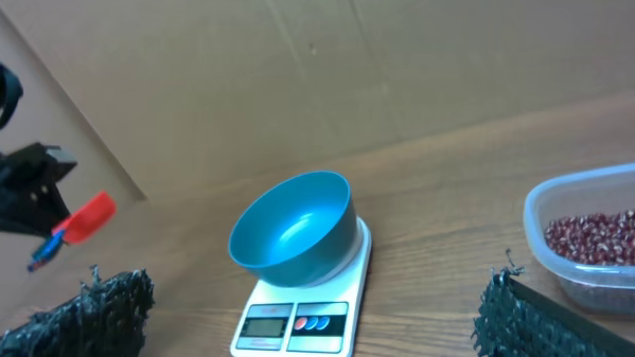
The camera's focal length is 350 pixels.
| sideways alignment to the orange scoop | Left: 250 mm. |
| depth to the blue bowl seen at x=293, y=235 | 492 mm. |
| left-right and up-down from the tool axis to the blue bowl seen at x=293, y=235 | Left: 40 mm; down: 225 mm. |
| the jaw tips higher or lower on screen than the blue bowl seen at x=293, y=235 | Lower. |
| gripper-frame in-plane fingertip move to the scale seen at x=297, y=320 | Left: 27 mm; down: 253 mm. |
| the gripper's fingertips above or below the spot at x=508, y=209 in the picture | Below. |
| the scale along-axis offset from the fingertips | 210 mm. |
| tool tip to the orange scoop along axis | 228 mm. |
